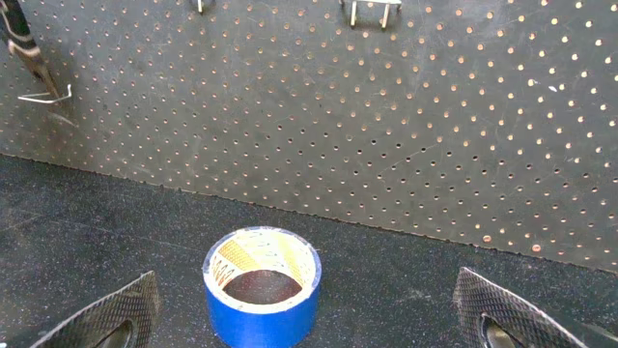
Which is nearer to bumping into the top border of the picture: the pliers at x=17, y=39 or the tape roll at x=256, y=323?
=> the pliers
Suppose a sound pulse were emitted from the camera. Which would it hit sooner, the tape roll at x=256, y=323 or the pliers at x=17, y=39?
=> the tape roll
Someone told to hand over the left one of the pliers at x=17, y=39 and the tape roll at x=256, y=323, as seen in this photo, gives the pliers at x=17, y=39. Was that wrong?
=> no
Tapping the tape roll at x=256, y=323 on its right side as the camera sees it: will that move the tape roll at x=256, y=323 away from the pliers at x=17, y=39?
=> no
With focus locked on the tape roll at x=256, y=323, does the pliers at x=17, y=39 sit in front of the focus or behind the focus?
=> behind the focus
